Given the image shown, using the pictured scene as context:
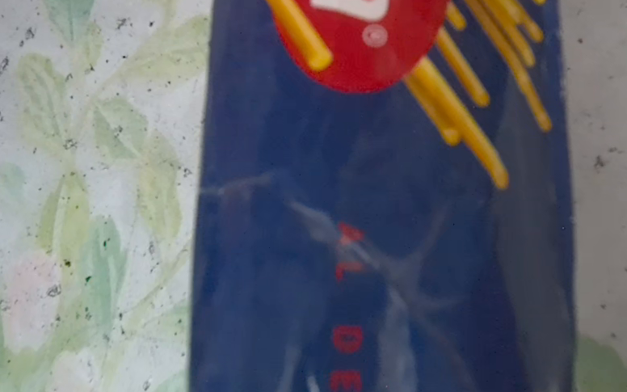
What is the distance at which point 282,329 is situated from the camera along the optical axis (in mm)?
63

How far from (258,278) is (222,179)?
0.014 meters

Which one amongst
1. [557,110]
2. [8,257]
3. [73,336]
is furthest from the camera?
[8,257]

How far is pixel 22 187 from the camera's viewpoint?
26.8 cm

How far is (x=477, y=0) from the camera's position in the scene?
0.080m

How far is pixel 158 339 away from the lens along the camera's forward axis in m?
0.226

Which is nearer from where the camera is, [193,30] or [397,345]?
[397,345]

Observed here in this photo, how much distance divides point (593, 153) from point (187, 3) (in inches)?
7.28

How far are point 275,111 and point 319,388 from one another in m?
0.033

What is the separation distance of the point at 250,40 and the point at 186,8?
0.620 feet

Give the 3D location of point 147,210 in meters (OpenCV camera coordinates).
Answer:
(-0.068, 0.005, 0.240)

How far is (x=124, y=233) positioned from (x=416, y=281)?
20.0 cm

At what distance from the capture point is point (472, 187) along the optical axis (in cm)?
6.8

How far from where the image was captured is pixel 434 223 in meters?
0.066

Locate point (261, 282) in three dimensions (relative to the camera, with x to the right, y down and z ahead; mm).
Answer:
(-6, 9, 66)

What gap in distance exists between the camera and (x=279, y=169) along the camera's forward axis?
2.79 inches

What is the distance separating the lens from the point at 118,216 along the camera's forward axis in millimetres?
245

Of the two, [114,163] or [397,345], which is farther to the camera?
[114,163]

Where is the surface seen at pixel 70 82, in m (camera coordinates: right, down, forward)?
(-0.114, -0.052, 0.269)

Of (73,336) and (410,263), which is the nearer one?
(410,263)

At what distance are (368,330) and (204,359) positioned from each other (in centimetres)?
1.9

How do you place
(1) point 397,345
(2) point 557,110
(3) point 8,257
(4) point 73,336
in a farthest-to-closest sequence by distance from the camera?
(3) point 8,257, (4) point 73,336, (2) point 557,110, (1) point 397,345

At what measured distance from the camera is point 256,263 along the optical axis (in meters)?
0.067
